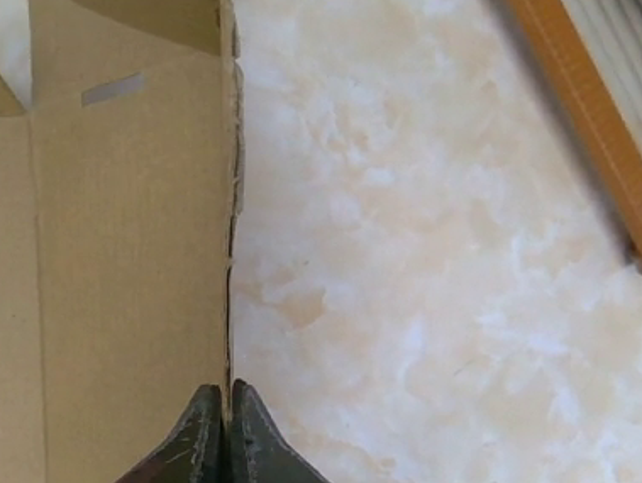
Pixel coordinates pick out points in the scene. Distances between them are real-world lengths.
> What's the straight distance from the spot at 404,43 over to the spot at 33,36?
Straight line: 6.1 inches.
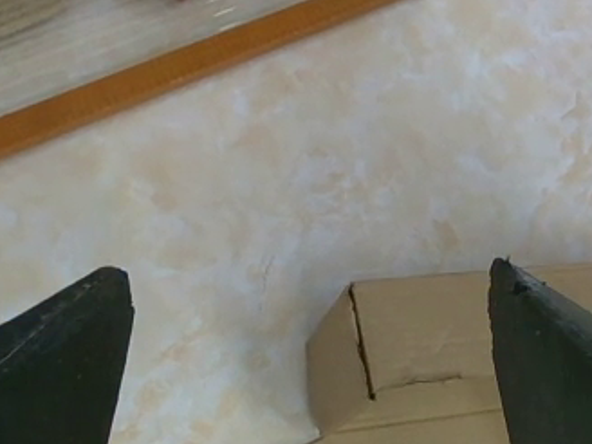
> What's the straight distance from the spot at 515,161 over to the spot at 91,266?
Straight line: 10.6 inches.
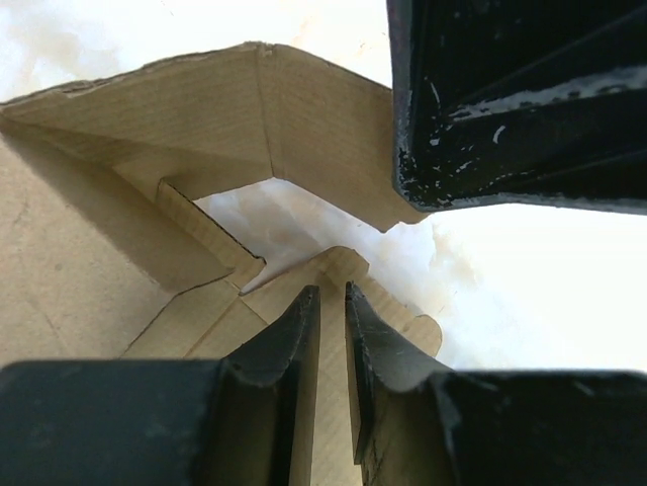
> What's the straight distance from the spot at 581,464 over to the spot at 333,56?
Straight line: 7.6 inches.
